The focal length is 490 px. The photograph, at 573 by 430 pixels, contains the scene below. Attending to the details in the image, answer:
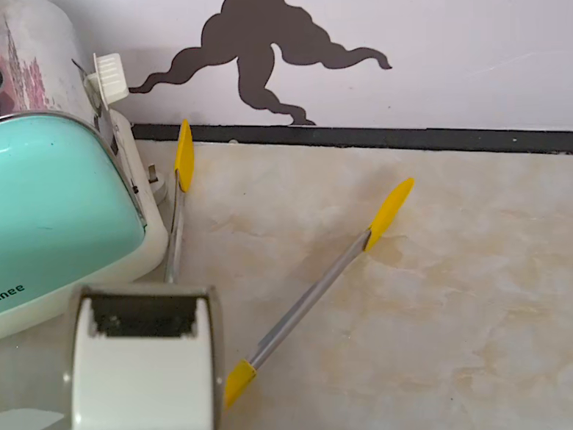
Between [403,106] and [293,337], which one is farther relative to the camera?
[403,106]

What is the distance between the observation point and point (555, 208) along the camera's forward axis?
0.48 meters

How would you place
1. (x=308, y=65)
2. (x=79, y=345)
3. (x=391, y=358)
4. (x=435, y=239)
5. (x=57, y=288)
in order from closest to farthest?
(x=79, y=345) → (x=57, y=288) → (x=391, y=358) → (x=435, y=239) → (x=308, y=65)

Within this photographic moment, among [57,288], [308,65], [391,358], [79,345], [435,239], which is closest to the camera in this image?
[79,345]

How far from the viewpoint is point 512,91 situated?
20.52 inches

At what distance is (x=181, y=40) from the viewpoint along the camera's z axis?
47.5cm

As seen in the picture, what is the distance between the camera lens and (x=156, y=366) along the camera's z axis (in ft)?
0.25

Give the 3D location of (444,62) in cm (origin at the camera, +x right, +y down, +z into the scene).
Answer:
(12.9, -12.5, 49.8)

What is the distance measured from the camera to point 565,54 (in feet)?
1.62

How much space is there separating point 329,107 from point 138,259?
25.3cm

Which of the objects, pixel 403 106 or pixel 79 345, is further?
pixel 403 106

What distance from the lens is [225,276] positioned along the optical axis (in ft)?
1.44

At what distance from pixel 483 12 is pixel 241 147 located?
0.22 meters

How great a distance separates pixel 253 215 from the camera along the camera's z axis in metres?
0.47

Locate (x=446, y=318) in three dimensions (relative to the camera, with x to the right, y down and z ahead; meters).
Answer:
(0.115, 0.075, 0.428)

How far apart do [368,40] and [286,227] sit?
6.68 inches

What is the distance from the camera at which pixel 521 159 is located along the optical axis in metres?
0.51

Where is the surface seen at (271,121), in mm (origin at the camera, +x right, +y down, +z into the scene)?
(-22, -93, 549)

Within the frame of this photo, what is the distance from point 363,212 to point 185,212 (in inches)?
6.35

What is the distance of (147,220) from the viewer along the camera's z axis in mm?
406

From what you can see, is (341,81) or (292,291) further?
(341,81)

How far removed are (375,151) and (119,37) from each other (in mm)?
269

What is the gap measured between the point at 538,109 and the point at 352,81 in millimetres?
165
